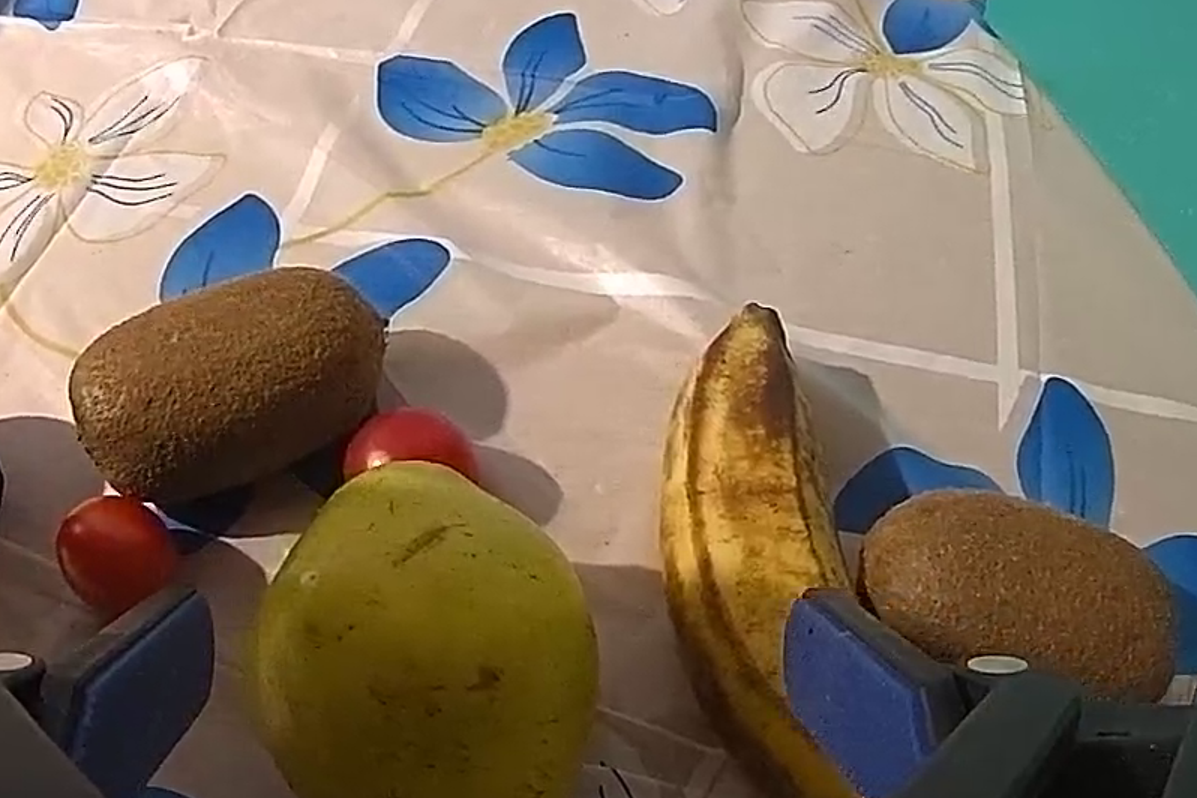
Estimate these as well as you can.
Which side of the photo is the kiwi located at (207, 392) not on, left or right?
Right.
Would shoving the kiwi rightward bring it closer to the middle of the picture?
Yes.
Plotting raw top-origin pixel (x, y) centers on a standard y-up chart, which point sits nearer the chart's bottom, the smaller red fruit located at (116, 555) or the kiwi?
The kiwi.
